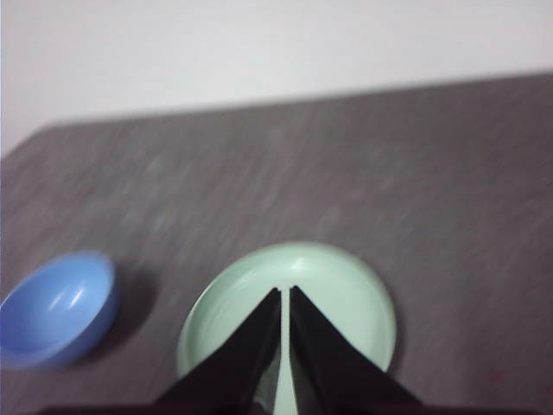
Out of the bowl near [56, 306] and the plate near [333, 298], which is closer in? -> The plate.
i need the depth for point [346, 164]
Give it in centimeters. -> 56.4 centimeters.
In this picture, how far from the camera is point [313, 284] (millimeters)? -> 422 millimeters.
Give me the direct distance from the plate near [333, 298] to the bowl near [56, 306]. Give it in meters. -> 0.329 meters.
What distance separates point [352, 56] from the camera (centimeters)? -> 68.1 centimeters.
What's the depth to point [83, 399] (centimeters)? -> 38.3 centimeters.
